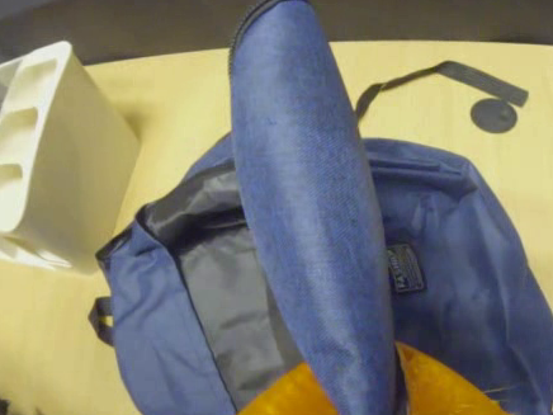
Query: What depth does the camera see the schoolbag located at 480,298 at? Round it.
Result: About 29 centimeters
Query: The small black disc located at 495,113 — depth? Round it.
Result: About 43 centimeters
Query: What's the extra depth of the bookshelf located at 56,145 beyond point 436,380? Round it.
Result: About 29 centimeters
